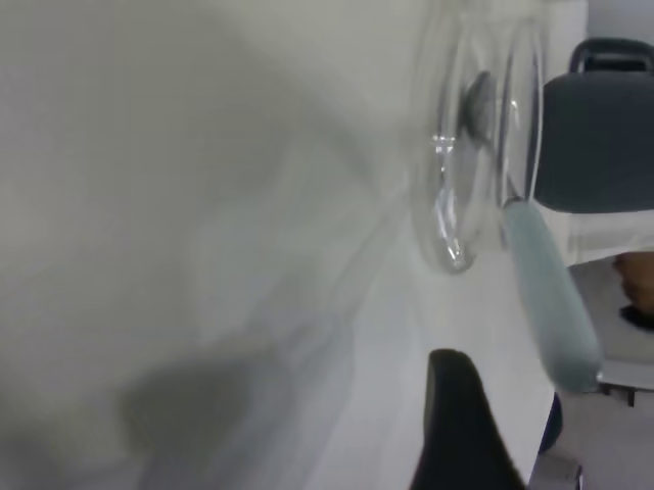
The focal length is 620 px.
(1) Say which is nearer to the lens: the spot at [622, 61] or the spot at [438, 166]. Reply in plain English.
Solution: Looks like the spot at [438, 166].
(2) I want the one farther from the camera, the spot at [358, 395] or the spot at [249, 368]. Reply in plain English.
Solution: The spot at [358, 395] is further.
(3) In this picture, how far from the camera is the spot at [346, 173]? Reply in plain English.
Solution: That's 15.9 cm.
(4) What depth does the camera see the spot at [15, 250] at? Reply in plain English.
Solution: The depth is 7.4 cm.
